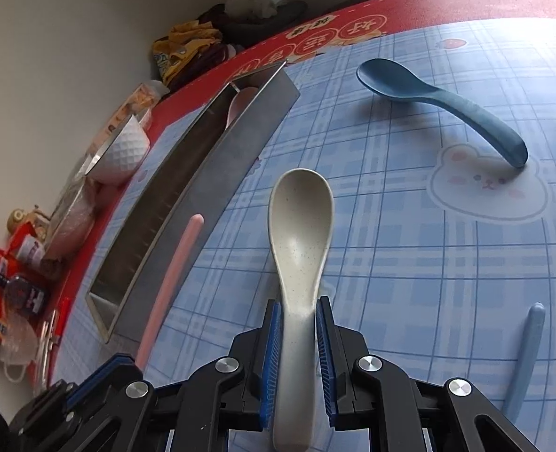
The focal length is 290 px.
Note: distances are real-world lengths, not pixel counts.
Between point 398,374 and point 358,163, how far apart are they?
13.7cm

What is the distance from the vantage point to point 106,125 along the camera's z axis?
0.684 metres

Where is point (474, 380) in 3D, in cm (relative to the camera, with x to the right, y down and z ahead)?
(7.4, 5.8, 8.0)

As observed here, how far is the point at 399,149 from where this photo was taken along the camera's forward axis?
0.164 meters

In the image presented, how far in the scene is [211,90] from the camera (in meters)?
0.486

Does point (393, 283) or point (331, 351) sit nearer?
point (331, 351)

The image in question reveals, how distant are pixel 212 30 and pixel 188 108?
570mm

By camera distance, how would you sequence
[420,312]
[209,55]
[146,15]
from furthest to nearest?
1. [146,15]
2. [209,55]
3. [420,312]

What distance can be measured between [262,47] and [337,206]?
1.514ft

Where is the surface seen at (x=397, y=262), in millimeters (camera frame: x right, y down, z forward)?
(56, 17, 128)

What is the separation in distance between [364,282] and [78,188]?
1.722ft

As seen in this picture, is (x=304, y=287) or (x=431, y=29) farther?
(x=431, y=29)

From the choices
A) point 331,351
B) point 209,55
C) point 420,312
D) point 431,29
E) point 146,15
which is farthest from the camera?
point 146,15

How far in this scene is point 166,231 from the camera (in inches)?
7.65

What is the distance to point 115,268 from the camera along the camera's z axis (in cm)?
24.8

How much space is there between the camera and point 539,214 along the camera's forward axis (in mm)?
94

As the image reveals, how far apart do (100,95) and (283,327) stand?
1009mm

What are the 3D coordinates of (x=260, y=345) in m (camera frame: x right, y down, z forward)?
(-0.006, 0.039, 0.089)

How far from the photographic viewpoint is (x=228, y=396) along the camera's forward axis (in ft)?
0.223

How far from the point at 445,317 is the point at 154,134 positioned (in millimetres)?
601

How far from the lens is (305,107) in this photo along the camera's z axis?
0.256 metres

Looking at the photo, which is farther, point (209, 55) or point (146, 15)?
point (146, 15)

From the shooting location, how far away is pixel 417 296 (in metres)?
0.114
